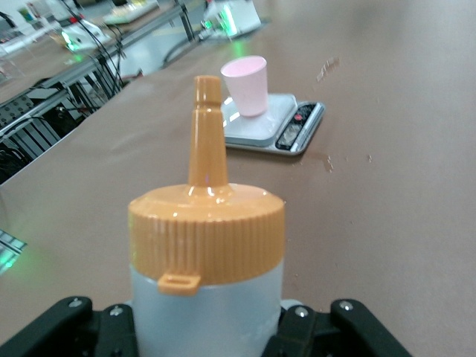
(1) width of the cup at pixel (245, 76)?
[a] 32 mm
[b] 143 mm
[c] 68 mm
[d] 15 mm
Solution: c
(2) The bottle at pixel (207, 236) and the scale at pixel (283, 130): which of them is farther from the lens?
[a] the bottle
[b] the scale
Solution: b
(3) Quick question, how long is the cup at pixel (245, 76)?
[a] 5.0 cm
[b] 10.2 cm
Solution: b
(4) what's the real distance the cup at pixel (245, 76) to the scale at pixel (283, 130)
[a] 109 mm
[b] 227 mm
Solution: a
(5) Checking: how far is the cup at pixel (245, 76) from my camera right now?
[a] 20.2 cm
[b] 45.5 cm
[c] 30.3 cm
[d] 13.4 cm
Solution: b
